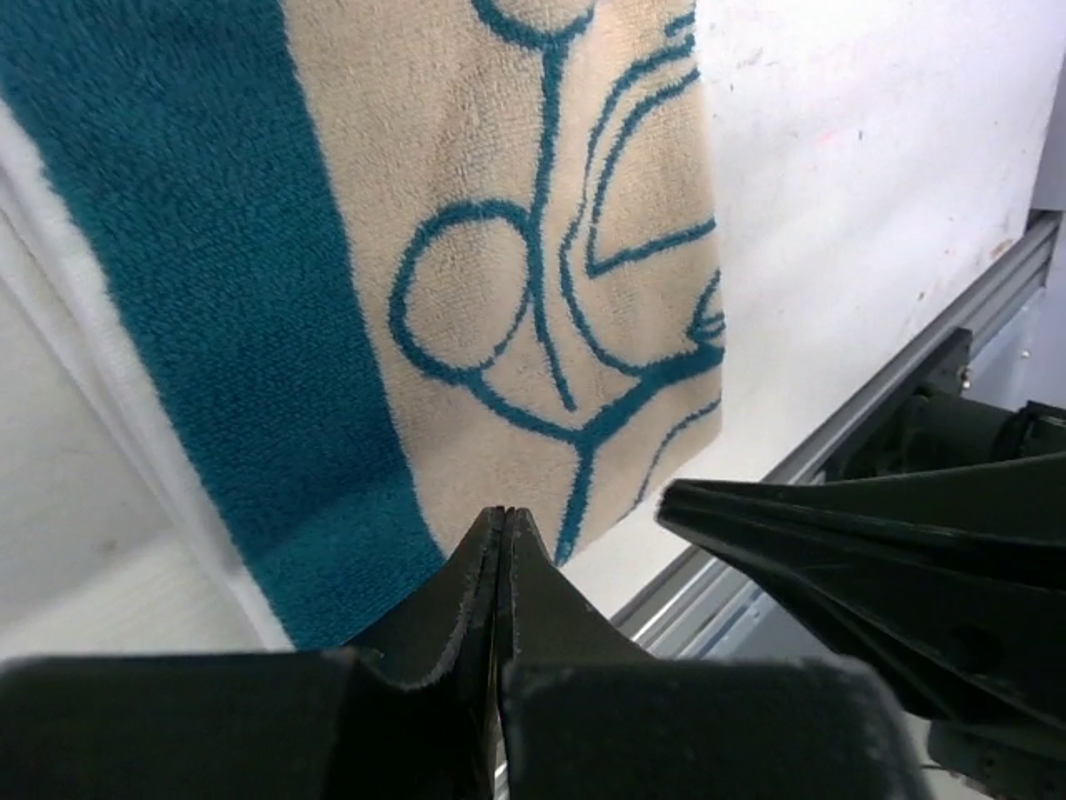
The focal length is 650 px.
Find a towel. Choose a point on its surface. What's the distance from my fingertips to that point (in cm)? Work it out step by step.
Where the fingertips would meet: at (507, 512), depth ≈ 14.8 cm
Towel: at (372, 274), depth ≈ 15.0 cm
Ahead = object depth − fingertip depth = 15.0 − 14.8 = 0.2 cm
Right of the fingertips ≈ -3.1 cm
Down from the fingertips ≈ -5.5 cm
Straight-line distance = √(ahead² + right² + down²) = √(0.2² + (-3.1)² + (-5.5)²) = 6.3 cm
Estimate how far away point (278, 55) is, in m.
0.12
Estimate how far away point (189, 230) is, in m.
0.12
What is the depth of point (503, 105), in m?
0.16
